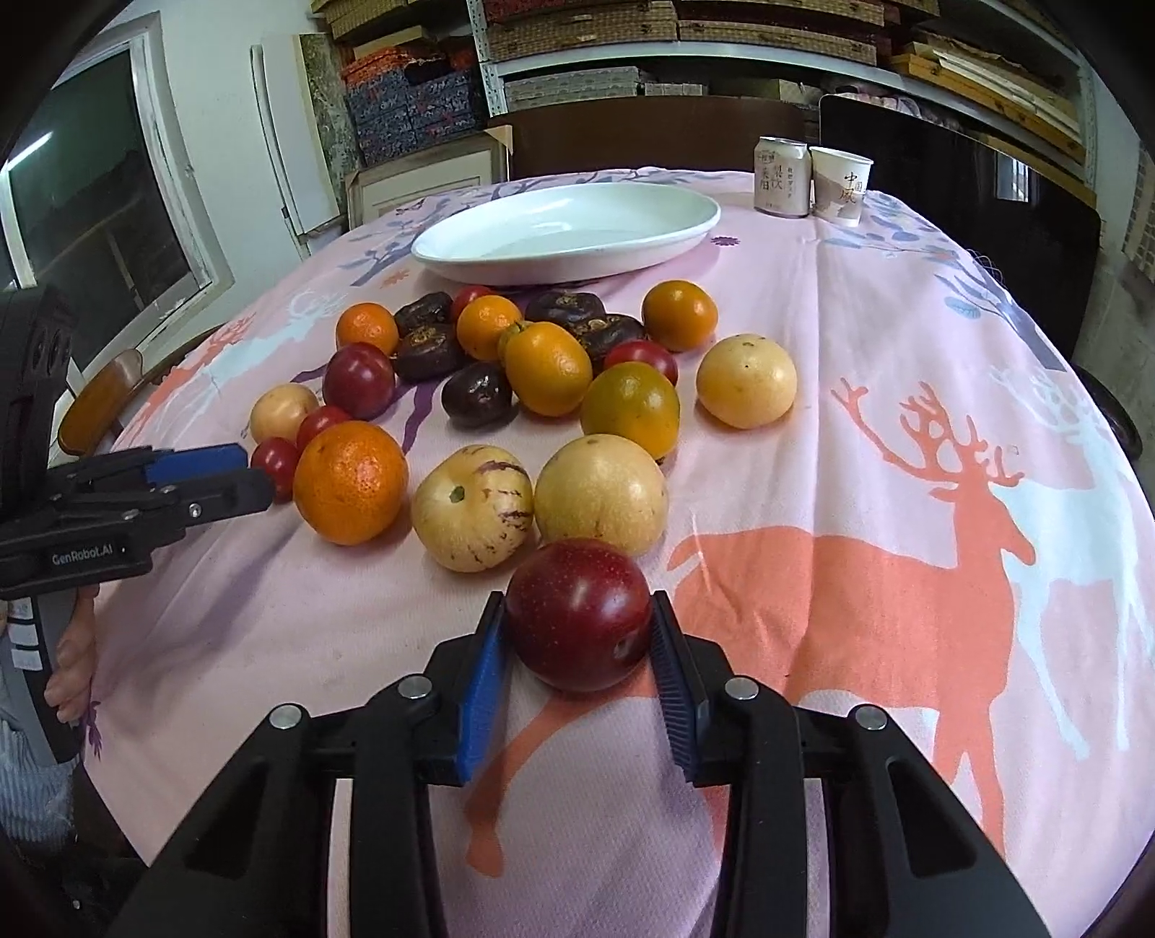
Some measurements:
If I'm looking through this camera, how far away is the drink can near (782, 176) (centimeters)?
~34.4 cm.
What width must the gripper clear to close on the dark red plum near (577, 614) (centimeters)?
~3.4 cm.
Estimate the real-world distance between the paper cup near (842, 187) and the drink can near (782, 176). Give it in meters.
~0.066 m.
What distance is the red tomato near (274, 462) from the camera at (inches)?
~6.9 in.
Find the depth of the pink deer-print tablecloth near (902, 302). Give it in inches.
~8.8 in.
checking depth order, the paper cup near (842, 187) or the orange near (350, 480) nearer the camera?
The orange.
